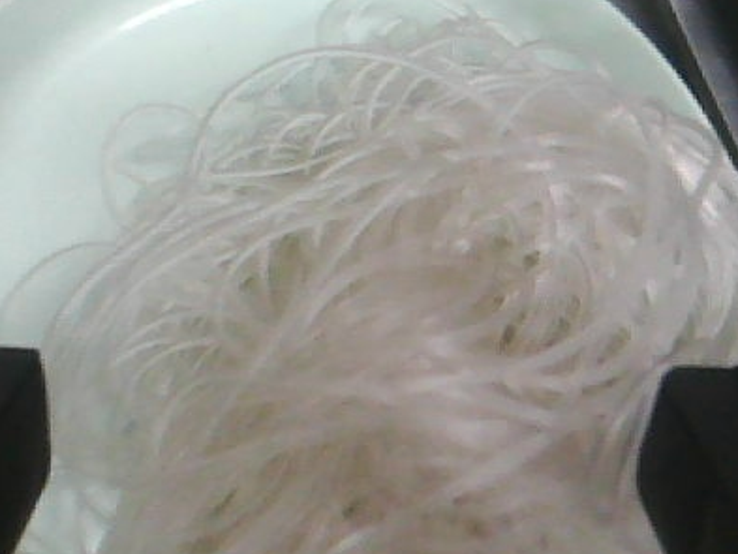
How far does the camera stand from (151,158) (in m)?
0.205

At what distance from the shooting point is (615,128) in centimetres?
18.2

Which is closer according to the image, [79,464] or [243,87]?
[79,464]

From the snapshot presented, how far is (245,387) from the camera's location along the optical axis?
0.147m

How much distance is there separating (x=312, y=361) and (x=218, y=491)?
2.4cm

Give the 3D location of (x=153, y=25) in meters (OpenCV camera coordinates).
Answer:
(-0.049, -0.057, 0.206)

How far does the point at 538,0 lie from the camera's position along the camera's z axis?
0.208 meters

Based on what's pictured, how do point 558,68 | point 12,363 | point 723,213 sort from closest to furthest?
point 12,363
point 723,213
point 558,68

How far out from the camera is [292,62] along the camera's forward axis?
0.684 ft

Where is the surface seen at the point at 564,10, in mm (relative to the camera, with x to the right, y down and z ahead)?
(45, -61, 207)

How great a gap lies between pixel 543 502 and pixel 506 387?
0.018 meters

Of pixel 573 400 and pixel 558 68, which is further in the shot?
pixel 558 68

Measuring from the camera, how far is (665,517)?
10.2 cm

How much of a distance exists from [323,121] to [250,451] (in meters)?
0.090

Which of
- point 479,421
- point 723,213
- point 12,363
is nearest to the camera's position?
point 12,363

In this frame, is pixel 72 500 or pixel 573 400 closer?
pixel 573 400

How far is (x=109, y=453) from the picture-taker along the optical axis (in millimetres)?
188

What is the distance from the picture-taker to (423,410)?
139 millimetres

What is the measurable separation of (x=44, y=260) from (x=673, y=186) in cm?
12.9

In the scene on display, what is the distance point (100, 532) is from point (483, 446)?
87mm

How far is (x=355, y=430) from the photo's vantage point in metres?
0.140

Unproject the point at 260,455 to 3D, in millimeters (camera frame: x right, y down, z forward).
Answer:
(-16, 26, 140)

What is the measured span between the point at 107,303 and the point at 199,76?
5.6 cm
